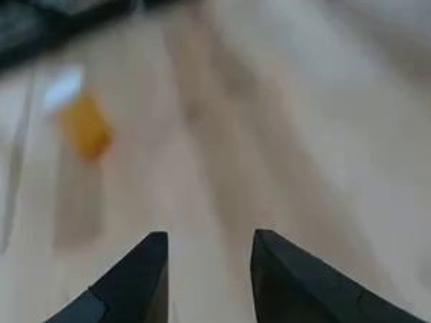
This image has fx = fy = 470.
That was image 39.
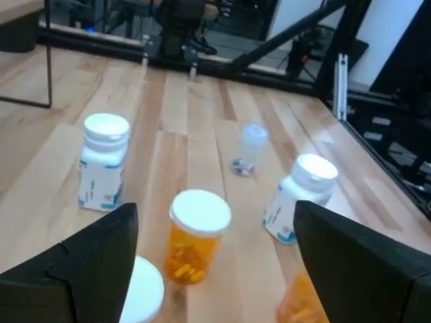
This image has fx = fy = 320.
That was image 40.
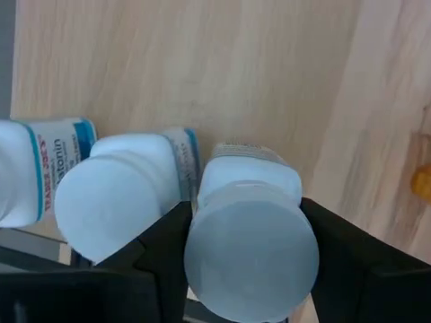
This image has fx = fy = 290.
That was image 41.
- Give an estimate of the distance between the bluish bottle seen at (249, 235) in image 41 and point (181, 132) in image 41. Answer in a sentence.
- A string stretched from the bluish bottle seen at (249, 235) in image 41 to point (181, 132) in image 41 would measure 9.4 centimeters.
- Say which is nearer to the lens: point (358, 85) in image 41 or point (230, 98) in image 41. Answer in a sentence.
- Of point (358, 85) in image 41 and point (230, 98) in image 41, the one in front from the camera's view is point (230, 98) in image 41.
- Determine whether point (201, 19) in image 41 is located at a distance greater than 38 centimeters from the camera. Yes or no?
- no
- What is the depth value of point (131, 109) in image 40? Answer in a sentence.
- As far as I can tell, point (131, 109) in image 40 is 49.2 centimeters from the camera.
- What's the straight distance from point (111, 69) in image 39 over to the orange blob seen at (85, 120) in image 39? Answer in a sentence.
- The 3D distance between point (111, 69) in image 39 and the orange blob seen at (85, 120) in image 39 comes to 16.8 centimeters.
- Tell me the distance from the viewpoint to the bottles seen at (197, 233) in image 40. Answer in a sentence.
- Along the camera's viewing axis, the bottles seen at (197, 233) in image 40 is 21.9 centimeters out.
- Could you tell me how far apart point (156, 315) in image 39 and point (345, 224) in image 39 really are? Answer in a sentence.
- The actual distance between point (156, 315) in image 39 and point (345, 224) in image 39 is close to 24.5 centimeters.
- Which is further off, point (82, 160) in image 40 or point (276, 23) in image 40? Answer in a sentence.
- Between point (82, 160) in image 40 and point (276, 23) in image 40, the greater distance from the camera belongs to point (276, 23) in image 40.
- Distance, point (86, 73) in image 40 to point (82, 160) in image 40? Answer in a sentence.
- The Euclidean distance from point (86, 73) in image 40 to point (82, 160) in image 40 measures 36.8 centimeters.
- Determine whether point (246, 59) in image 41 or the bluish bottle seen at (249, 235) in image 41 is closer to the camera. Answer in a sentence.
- Weighing point (246, 59) in image 41 against the bluish bottle seen at (249, 235) in image 41 for camera distance, the nearer is the bluish bottle seen at (249, 235) in image 41.
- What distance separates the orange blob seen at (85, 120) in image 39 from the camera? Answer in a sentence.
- The z-distance from the camera to the orange blob seen at (85, 120) in image 39 is 42.0 centimeters.
